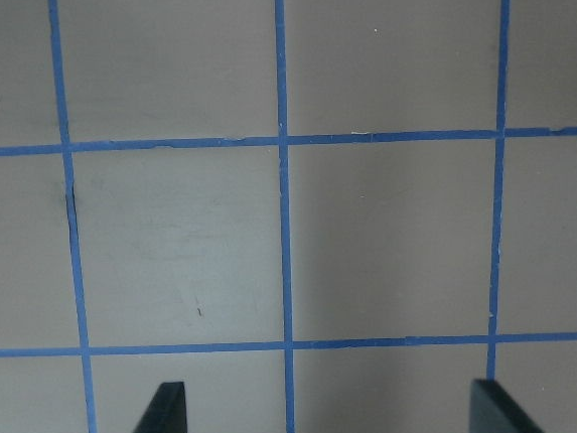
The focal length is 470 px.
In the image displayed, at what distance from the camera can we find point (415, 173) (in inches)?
20.45

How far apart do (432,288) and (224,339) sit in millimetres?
250

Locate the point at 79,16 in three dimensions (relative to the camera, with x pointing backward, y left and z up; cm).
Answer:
(-49.9, 22.3, 21.3)

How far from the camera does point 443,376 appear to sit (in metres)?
0.550

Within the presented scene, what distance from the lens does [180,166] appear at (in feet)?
1.706

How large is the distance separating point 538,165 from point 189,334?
17.35 inches

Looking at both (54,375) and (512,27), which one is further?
(54,375)

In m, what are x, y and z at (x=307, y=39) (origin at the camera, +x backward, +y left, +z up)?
(-0.502, -0.021, 0.190)

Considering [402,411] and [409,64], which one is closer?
[409,64]

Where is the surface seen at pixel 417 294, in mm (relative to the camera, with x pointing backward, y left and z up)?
(-538, -149, -90)

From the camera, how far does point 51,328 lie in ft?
1.788

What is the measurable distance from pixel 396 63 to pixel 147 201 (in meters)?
0.313

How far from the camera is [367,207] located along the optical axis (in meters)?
0.525

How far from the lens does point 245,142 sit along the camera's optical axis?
20.33 inches

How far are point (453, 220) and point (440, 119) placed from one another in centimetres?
11.3

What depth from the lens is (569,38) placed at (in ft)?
1.641

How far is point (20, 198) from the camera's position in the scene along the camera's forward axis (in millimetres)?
525

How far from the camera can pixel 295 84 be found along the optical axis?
0.508 m

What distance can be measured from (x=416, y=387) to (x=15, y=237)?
49.8cm

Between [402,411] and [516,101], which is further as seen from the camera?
[402,411]
